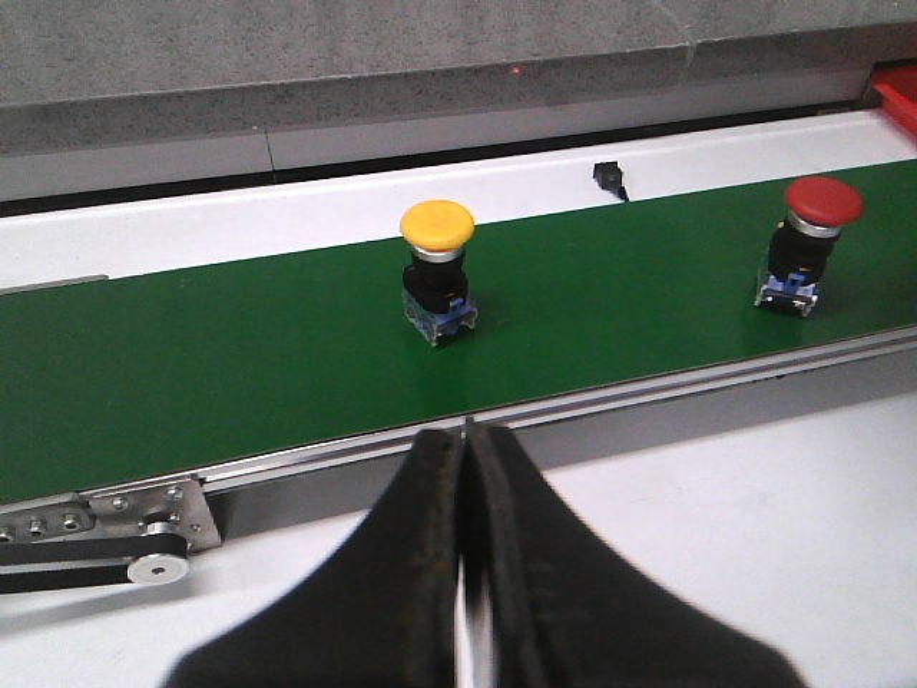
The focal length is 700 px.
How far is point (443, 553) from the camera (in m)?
0.079
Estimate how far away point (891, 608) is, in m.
0.364
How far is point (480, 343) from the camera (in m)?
0.396
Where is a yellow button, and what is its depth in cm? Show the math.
Pixel: (434, 225)
Edge pixels: (400, 225), (473, 225)
Apparent size = 473 - 400 = 73 px
True size: about 3.6 cm
Depth = focal length * true size / apparent size = 700 * 3.6 / 73 = 34.5 cm
